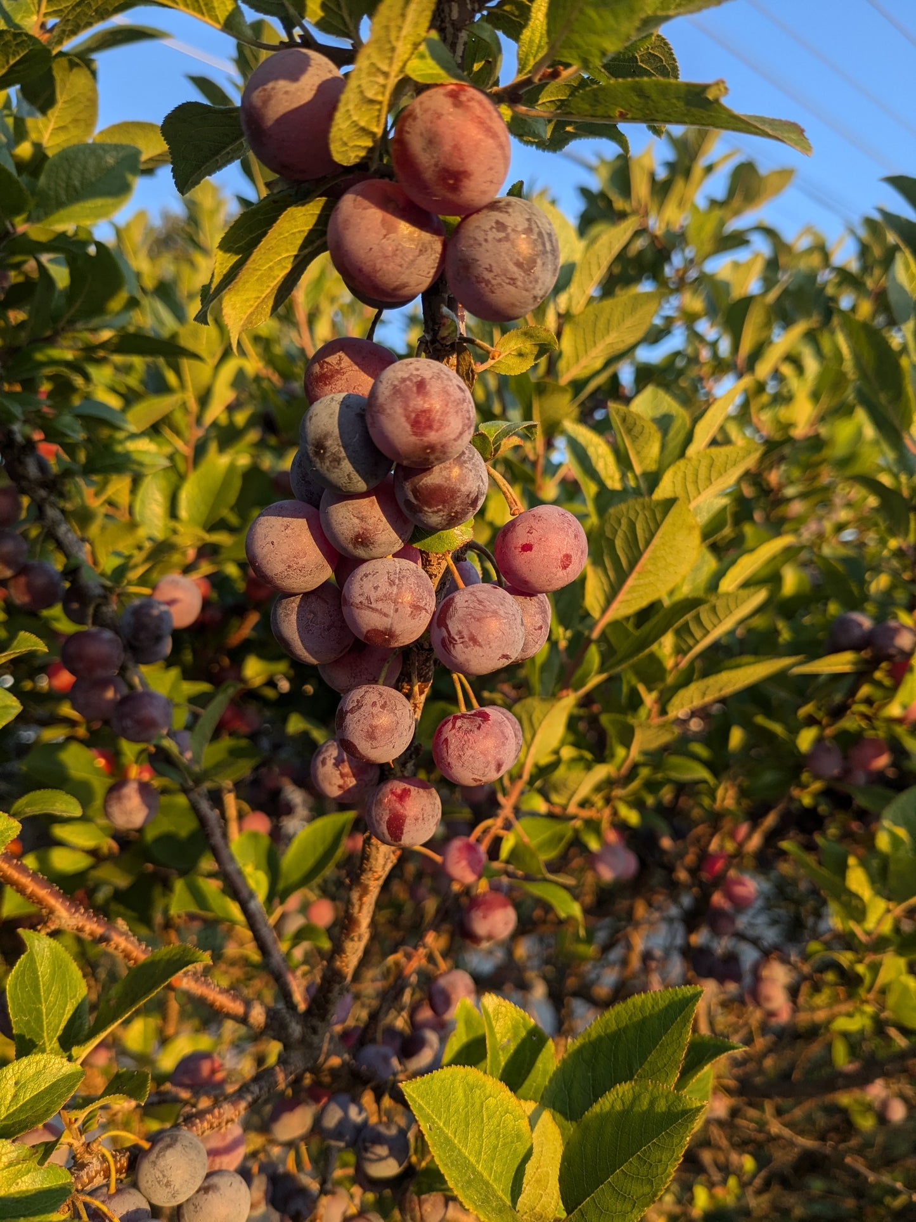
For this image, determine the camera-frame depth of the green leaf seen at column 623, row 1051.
Somewhere near 234 mm.
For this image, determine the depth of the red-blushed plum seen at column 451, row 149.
Somewhere near 185 mm.
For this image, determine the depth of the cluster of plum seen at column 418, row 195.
Somewhere near 193 mm.
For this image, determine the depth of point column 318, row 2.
Somewhere near 206 mm.
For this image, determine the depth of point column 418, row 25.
Somewhere near 177 mm.
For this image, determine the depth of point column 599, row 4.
Somewhere near 186 mm.
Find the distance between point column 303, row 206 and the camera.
About 212 mm.
